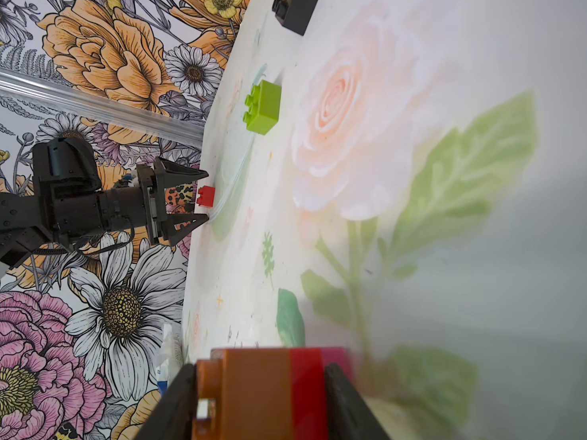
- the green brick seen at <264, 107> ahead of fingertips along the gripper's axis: 18.7cm
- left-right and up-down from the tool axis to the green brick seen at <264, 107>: 0.1cm right, 6.6cm up
